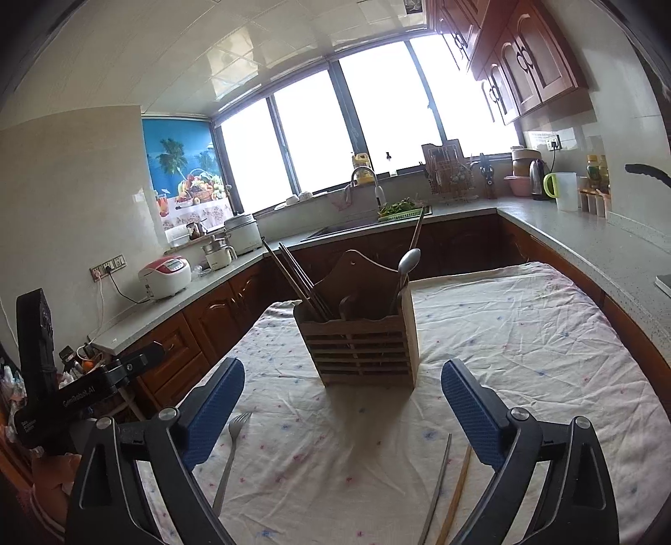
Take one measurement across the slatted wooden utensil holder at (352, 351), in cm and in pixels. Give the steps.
True size ≈ 18.9 cm
Opposite edges: (354, 384), (358, 252)
Size in pixels = √((358 - 354)² + (384 - 252)²) = 132 px
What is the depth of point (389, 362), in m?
0.323
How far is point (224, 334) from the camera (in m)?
1.276
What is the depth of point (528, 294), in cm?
42.9
